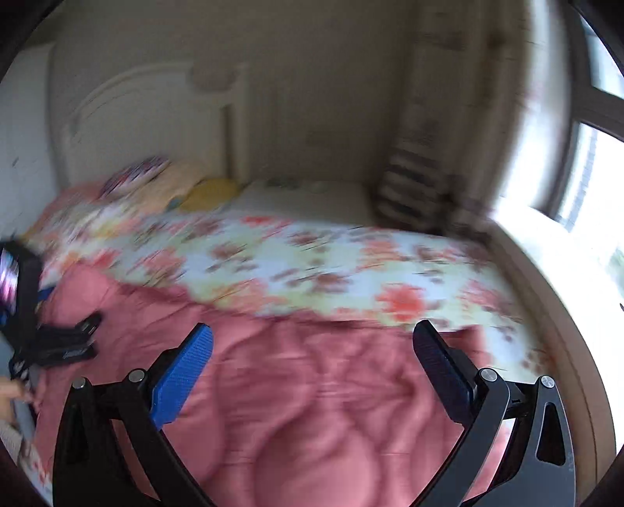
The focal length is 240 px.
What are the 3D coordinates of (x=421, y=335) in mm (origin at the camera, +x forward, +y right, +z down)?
(96, 48, 34)

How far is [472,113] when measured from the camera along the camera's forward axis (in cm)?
43.2

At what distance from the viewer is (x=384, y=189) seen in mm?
835

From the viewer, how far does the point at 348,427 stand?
0.17 meters

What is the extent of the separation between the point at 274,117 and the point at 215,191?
1.405 ft

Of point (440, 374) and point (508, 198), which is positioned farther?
point (508, 198)

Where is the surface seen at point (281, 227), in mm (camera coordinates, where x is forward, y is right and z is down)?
(453, -61, -59)

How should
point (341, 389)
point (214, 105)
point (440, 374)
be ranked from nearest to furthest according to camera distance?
point (440, 374), point (341, 389), point (214, 105)

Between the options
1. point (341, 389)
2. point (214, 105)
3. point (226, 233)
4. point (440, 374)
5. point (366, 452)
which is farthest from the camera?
point (214, 105)

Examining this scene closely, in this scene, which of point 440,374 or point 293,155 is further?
point 293,155

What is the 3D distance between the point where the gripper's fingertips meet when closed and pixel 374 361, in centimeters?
13.8

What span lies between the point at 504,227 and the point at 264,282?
0.50m

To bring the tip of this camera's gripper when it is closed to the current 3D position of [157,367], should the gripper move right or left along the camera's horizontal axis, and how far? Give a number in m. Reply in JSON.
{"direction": "left", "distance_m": 0.057}

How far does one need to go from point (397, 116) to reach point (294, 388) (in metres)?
1.10

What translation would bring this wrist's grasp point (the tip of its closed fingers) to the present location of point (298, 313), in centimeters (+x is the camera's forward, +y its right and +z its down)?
(16.4, -2.0, 3.2)

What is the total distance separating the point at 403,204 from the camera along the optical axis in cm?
79.3

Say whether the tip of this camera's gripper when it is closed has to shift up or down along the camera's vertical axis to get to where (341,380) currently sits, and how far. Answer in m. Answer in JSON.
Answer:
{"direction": "down", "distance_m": 0.083}

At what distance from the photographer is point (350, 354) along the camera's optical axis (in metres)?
0.24

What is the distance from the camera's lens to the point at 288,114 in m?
0.93

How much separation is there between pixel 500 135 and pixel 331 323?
0.47 meters

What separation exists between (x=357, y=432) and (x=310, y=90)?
1.12 meters

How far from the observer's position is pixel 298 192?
0.97 meters

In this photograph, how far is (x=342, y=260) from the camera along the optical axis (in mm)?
384

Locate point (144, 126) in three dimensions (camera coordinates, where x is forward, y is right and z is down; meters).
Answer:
(0.928, -0.928, -0.726)

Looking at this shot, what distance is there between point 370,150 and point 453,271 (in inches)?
32.33

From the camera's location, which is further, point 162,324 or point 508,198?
point 508,198

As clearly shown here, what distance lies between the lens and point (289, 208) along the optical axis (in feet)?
2.81
